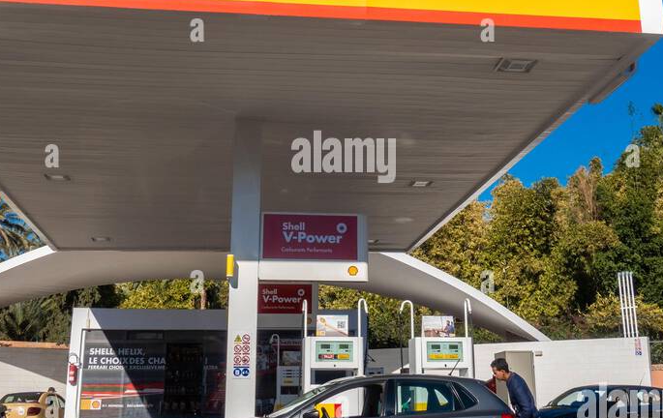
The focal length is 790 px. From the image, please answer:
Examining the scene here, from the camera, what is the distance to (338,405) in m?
9.13

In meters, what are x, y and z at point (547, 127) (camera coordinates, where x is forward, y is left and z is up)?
(13.26, -3.63, 1.38)

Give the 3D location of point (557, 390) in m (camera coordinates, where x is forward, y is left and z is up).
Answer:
(25.13, -7.16, -5.76)

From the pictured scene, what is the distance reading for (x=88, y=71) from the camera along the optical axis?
10.9m

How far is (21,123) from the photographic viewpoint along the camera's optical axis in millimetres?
13092

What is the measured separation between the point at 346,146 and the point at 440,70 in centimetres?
405

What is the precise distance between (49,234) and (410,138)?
42.0ft

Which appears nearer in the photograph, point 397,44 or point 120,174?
point 397,44

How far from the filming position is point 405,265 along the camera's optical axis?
25.8 metres

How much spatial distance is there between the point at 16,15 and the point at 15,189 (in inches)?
368

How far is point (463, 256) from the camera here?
42.0 m

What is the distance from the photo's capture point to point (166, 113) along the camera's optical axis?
12834 millimetres

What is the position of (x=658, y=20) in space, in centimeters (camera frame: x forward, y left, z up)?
(949, -395, 227)

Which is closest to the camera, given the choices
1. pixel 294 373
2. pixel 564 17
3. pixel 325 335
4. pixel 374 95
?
pixel 564 17

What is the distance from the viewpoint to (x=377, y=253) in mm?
25165

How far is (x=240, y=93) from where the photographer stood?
11.9 m

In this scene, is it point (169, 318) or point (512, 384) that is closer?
point (512, 384)

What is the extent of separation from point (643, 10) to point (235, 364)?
7.62 meters

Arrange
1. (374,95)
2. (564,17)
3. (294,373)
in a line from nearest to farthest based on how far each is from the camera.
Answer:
(564,17) → (374,95) → (294,373)

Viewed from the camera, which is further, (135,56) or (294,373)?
(294,373)

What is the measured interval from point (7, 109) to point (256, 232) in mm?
4331

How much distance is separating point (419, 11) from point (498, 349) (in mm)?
19581

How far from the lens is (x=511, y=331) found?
27.9m
